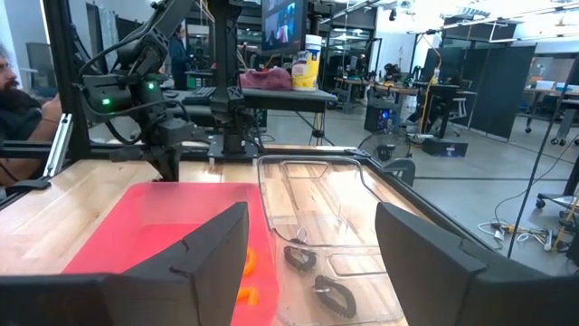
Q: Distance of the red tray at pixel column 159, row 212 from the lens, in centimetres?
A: Roughly 44.3 cm.
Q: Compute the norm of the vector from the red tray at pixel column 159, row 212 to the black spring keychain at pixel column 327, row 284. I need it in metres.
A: Roughly 0.268 m.
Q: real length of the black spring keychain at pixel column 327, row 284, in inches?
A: Roughly 2.3 in.
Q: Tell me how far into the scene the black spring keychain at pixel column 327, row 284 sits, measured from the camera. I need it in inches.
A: Roughly 14.2 in.
